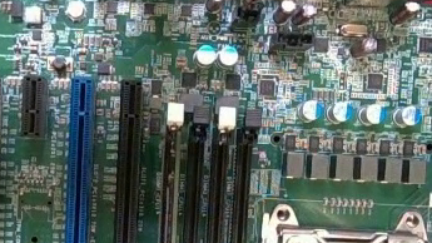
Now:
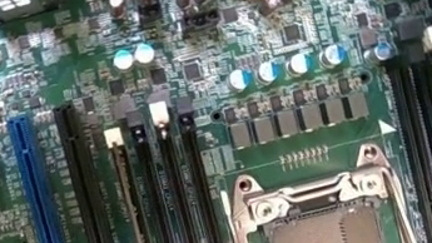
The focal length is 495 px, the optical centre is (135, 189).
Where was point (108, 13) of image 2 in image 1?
[203, 5]
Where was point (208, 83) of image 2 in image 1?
[279, 104]
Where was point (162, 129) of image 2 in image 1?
[222, 135]
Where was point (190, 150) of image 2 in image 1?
[242, 164]
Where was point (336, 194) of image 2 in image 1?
out of view
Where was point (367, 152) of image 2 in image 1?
[409, 219]
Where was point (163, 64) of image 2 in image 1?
[241, 72]
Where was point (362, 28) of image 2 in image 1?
out of view
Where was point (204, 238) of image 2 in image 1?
out of view
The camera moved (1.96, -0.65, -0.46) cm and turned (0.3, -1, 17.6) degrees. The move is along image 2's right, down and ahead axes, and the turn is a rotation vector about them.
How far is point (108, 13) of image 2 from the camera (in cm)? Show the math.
In image 1: (203, 5)
Lens distortion: small
With the camera's turn undone = (203, 5) rotated by (-0.3, 1, -17.6) degrees = (153, -6)
Parallax in x = 153 − 108 = 45 px
Pixels from centre = 153 − 135 = 18 px
Depth = (focal length × move right − pixels from centre × move ahead) ÷ parallax = (495 × 1.96 − 18 × (-0.46)) ÷ 45 = (970.2 − (-8.28)) ÷ 45 = 978.48 ÷ 45 = 21.7 cm
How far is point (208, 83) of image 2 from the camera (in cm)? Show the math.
In image 1: (279, 104)
Lens distortion: small
With the camera's turn undone = (279, 104) rotated by (-0.3, 1, -17.6) degrees = (256, 65)
Parallax in x = 256 − 208 = 48 px
Pixels from centre = 256 − 135 = 121 px
Depth = (focal length × move right − pixels from centre × move ahead) ÷ parallax = (495 × 1.96 − 121 × (-0.46)) ÷ 48 = (970.2 − (-55.66)) ÷ 48 = 1025.86 ÷ 48 = 21.4 cm
